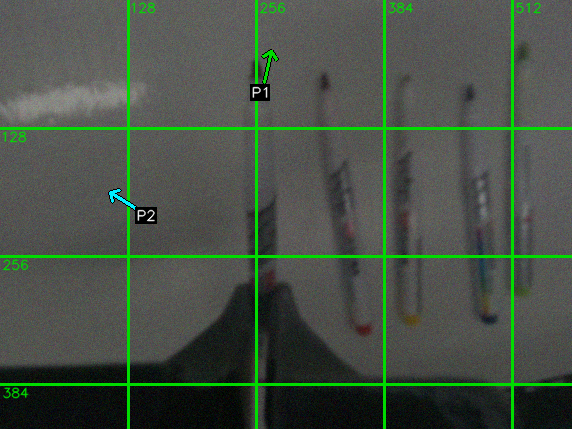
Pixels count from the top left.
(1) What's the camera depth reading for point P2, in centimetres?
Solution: ~17.3 cm
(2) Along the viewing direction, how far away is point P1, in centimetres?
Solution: ~16.6 cm
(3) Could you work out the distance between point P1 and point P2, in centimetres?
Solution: ~9.3 cm
